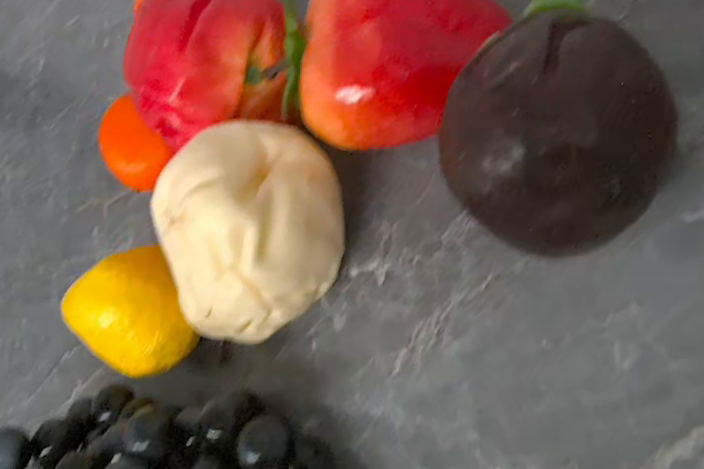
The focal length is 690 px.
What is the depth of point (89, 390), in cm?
36.1
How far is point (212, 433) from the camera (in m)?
0.249
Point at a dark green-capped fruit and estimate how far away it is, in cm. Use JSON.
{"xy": [560, 125], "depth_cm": 16.4}
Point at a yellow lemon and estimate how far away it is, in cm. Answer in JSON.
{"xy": [121, 305], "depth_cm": 27.3}
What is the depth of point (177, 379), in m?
0.318
